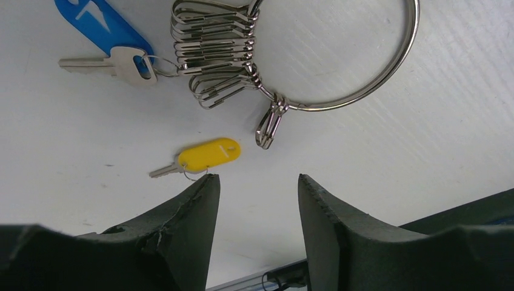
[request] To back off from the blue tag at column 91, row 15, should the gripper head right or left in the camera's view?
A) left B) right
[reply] B) right
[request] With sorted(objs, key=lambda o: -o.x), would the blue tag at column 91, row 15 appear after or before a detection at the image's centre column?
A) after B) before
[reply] A) after
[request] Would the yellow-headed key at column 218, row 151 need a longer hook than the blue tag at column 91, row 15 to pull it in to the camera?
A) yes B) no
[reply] A) yes
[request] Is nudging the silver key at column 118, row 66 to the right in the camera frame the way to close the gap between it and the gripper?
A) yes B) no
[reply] A) yes
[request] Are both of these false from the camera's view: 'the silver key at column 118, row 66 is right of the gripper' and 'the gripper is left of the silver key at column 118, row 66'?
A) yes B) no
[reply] A) yes
